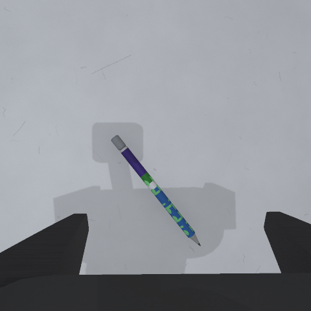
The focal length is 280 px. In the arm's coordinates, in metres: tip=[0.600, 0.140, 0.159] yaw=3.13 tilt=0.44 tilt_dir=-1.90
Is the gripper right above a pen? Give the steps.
Pen: at (154, 188)
Where the gripper would land: (148, 190)
Offset right in the picture ≈ 0.004 m
Offset up in the picture ≈ 0.002 m
Picture right, in the arm's axes = (cos(yaw), sin(yaw)) = (cos(3.13), sin(3.13)) = (-1.000, 0.012)
Picture up, in the arm's axes = (-sin(yaw), cos(yaw)) = (-0.012, -1.000)
Move = offset right × picture right + offset up × picture up = 0.004 × (-1.000, 0.012) + 0.002 × (-0.012, -1.000) = (-0.004, -0.002) m
New position = tip + move = (0.600, 0.140) + (-0.004, -0.002) = (0.596, 0.138) m
Length of the move = √((-0.004)² + (-0.002)²) = 0.004 m
Lined up (within 0.02 m)? 0.004 < 0.02, so yes
